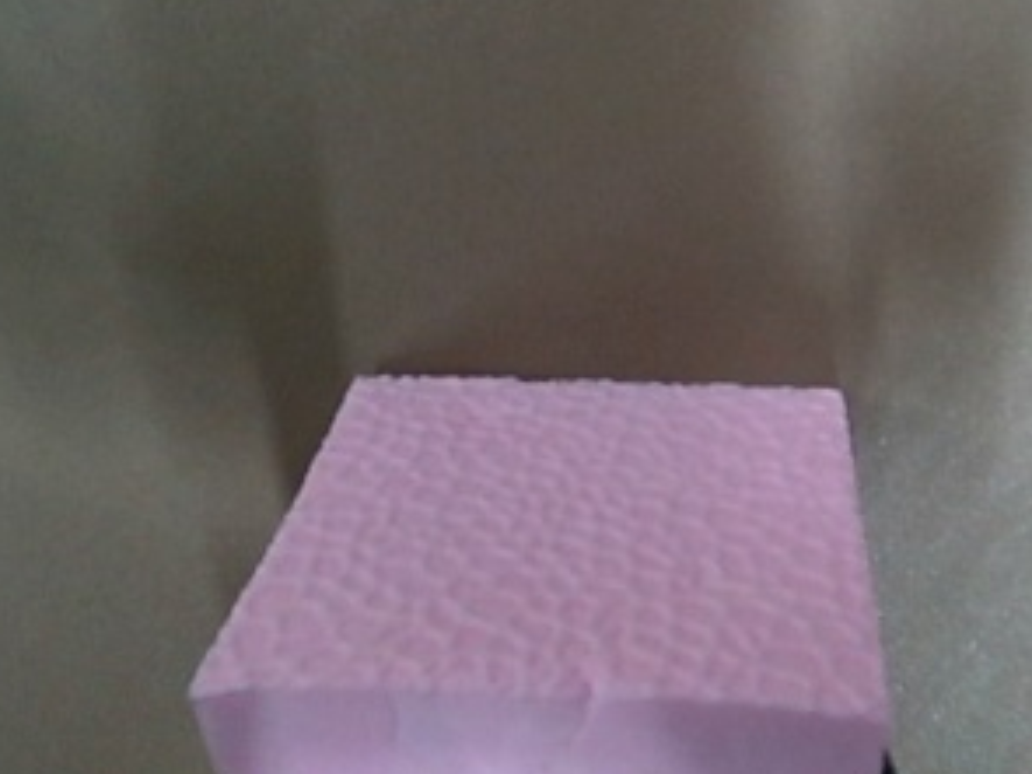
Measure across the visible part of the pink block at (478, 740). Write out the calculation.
Actual span ≈ 5.8 cm
Edges: (208, 740), (883, 740)
Span in the image = 883 − 208 = 675 px
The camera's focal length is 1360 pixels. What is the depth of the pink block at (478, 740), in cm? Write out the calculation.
Depth = focal length × actual span / span in the image = 1360 × 5.8 / 675 = 11.7 cm
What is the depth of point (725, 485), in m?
0.144
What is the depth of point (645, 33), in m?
0.152
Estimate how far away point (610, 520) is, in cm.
13.7
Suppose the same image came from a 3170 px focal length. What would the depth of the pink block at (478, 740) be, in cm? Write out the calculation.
Depth = focal length × actual span / span in the image = 3170 × 5.8 / 675 = 27.2 cm
